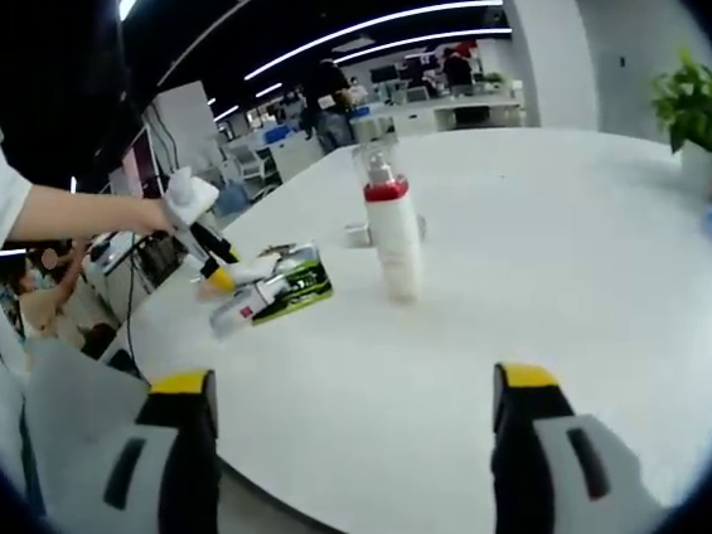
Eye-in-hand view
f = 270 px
Please report the distance between the lens and the round white table at (558, 280). I need it in inches. Leave out the unit. 9.1
How far back from the lens is pixel (180, 197)? I need it in inches. Leave out the unit. 11.6
Work out which of pixel (511, 359) and pixel (295, 122) is closer to the camera. pixel (511, 359)
Please report the distance between the lens and pixel (388, 161). I need it in inches. Leave out the unit. 8.5
Which is farther away in this picture, pixel (474, 86) or pixel (473, 398)? pixel (474, 86)
